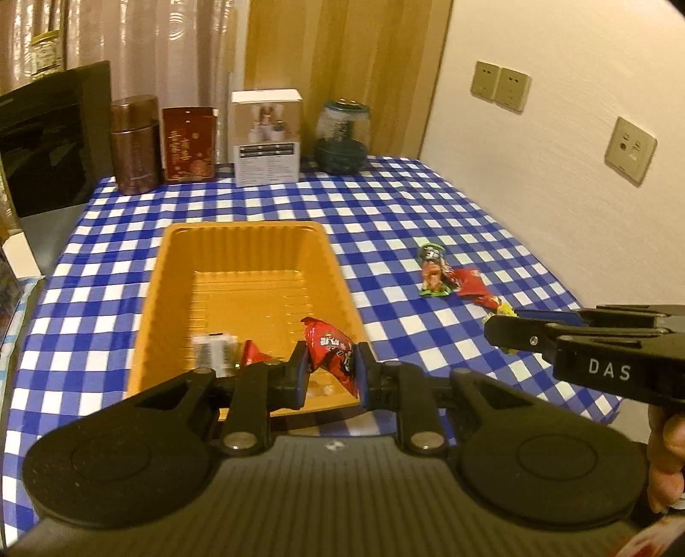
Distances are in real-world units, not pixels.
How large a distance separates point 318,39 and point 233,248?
538 mm

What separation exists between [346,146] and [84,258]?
0.567m

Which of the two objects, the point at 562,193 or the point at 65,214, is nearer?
the point at 562,193

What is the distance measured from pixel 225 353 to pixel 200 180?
46.1 cm

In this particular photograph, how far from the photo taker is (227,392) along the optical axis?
90 millimetres

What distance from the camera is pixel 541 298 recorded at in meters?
0.465

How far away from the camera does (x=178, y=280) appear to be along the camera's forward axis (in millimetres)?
363

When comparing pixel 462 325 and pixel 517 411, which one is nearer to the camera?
pixel 517 411

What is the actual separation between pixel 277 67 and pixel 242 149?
0.226 metres

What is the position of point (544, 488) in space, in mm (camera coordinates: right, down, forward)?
(39, 40, 38)

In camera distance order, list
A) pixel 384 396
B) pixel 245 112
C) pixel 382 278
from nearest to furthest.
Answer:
pixel 384 396 → pixel 382 278 → pixel 245 112

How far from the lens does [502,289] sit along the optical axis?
472 millimetres

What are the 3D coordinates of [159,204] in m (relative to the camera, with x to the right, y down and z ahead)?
(-0.337, -0.129, 0.546)

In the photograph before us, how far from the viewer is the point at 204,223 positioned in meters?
0.402

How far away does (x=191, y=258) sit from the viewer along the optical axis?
0.408m

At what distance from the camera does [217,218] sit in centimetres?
53.5

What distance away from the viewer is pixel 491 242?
1.910 ft

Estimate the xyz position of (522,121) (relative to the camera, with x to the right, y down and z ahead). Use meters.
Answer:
(0.399, -0.315, 0.530)

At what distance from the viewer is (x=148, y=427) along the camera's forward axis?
5.8 cm

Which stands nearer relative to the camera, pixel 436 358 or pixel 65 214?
pixel 436 358

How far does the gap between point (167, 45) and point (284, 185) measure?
1.153 m

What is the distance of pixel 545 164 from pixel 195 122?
2.296ft

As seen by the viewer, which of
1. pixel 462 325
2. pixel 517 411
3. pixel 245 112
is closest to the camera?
pixel 517 411
